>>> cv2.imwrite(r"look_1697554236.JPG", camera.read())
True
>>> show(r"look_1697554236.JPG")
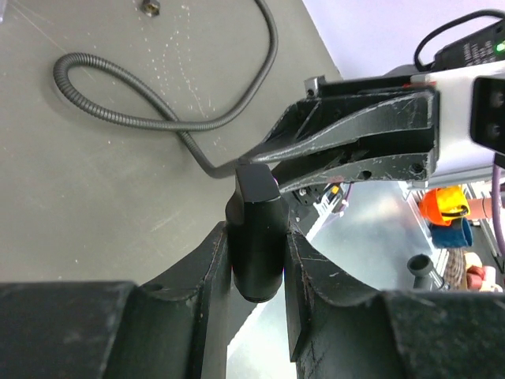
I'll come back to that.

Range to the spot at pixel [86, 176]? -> ~35.1 cm.
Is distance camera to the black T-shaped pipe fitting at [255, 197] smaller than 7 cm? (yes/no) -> No.
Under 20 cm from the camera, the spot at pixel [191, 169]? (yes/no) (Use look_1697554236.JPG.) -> No.
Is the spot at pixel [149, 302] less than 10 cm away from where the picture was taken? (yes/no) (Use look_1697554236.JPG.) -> Yes.
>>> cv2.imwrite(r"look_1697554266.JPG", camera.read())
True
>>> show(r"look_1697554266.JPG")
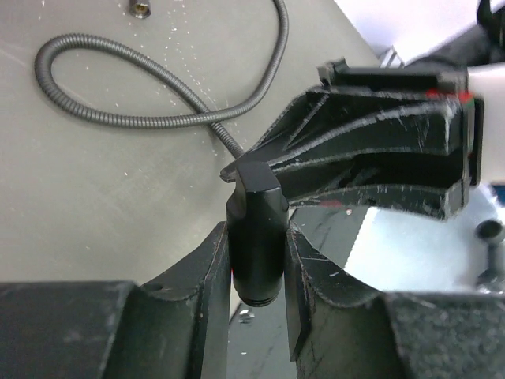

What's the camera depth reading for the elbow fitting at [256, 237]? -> ~11.8 cm.
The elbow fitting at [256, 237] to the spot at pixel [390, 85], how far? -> ~11.6 cm.
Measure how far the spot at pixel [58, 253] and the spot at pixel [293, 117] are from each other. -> ~24.2 cm.
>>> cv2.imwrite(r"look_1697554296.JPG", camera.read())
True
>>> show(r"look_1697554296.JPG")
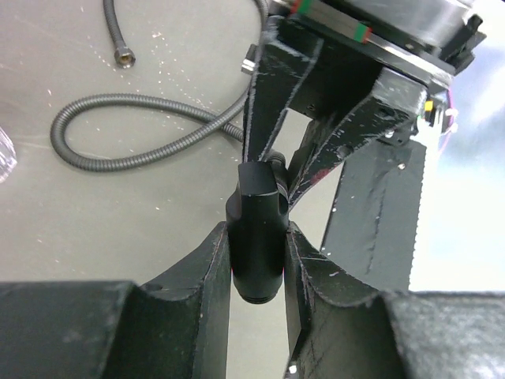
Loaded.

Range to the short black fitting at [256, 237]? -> ~11.7 cm.
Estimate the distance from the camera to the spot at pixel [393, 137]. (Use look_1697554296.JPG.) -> ~44.2 cm.
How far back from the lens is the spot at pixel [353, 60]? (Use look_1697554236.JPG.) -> ~76.0 cm.
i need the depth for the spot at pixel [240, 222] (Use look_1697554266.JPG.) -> ~11.6 cm.
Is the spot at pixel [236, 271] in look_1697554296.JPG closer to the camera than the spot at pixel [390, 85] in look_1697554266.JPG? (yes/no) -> Yes.
